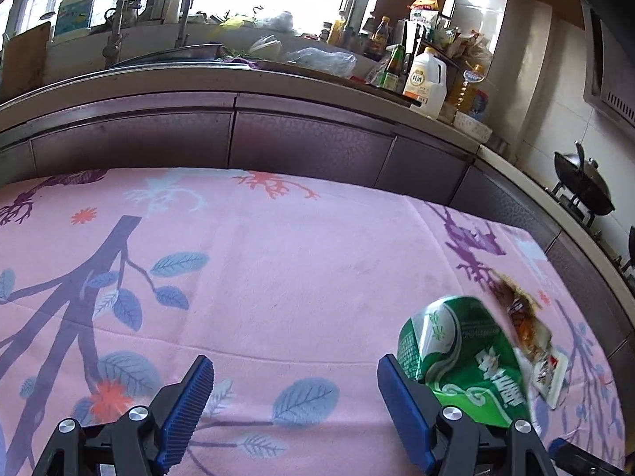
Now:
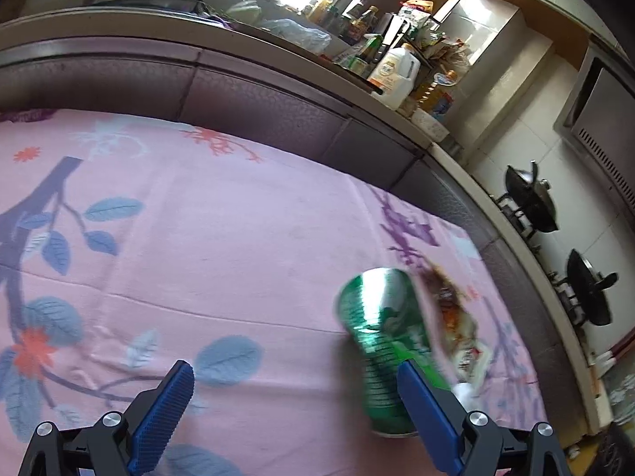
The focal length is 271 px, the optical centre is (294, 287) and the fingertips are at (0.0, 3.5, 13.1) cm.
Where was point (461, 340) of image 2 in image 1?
[537, 351]
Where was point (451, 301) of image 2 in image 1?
[523, 312]
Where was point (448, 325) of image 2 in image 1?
[523, 338]
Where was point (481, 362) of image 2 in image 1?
[558, 371]
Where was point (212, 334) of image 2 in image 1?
[288, 378]
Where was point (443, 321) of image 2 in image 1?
[518, 336]
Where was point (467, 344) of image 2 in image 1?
[543, 355]
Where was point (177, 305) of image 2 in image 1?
[251, 352]
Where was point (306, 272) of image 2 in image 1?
[376, 306]
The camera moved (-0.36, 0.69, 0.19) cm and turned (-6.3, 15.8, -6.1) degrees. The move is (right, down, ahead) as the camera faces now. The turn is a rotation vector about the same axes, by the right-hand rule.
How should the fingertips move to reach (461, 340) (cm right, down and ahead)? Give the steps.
Match in image 1: (537, 351)
Lens distortion: too large to triangulate
Estimated depth ≈ 25.6 cm
Right of the camera ≈ 18.6 cm
Down from the camera ≈ 5.8 cm
From the fingertips = (right, down, depth) − fingertips = (18.6, 5.8, 25.6) − (0.0, 3.5, 13.1) = (18.6, 2.3, 12.5) cm
Between the fingers? no
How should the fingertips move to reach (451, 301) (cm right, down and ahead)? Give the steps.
Match in image 1: (523, 312)
Lens distortion: too large to triangulate
Estimated depth ≈ 26.3 cm
Right of the camera ≈ 17.4 cm
Down from the camera ≈ 1.5 cm
From the fingertips = (right, down, depth) − fingertips = (17.4, 1.5, 26.3) − (0.0, 3.5, 13.1) = (17.4, -2.0, 13.2) cm
Between the fingers? no
